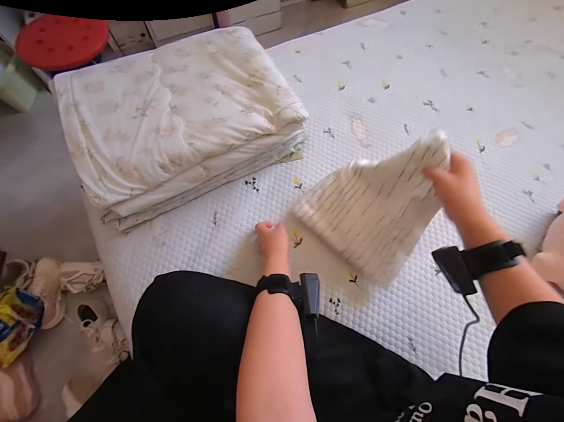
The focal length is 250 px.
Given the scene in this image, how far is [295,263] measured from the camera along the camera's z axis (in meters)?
0.56

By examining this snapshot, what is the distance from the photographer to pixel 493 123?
0.70m

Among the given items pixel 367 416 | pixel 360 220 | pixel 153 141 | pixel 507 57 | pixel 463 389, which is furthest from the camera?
pixel 507 57

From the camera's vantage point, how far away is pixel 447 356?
1.663ft

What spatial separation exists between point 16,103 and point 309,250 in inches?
61.33

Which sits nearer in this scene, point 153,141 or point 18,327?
point 153,141

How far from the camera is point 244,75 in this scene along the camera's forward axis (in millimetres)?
517

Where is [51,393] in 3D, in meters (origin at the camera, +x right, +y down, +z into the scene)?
(-0.784, 0.622, 0.864)

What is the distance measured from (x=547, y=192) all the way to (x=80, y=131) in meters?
1.04

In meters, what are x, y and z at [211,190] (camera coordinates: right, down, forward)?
(-0.169, -0.049, 0.604)

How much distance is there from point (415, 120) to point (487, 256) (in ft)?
1.52

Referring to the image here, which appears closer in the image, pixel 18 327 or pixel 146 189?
pixel 146 189

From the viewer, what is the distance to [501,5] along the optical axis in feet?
2.79

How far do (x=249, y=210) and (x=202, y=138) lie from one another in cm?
19.3

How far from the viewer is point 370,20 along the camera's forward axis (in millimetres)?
837

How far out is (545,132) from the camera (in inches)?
26.86

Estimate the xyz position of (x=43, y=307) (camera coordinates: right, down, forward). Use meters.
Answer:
(-0.840, 0.341, 0.893)

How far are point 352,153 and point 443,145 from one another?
27.5 centimetres

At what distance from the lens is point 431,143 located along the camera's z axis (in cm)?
41.0

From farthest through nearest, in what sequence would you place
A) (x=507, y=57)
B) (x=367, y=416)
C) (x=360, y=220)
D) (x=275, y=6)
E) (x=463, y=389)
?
(x=275, y=6) > (x=507, y=57) > (x=360, y=220) > (x=367, y=416) > (x=463, y=389)

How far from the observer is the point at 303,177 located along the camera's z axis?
63.1cm

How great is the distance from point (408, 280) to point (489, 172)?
0.36 m

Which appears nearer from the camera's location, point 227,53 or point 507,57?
point 227,53
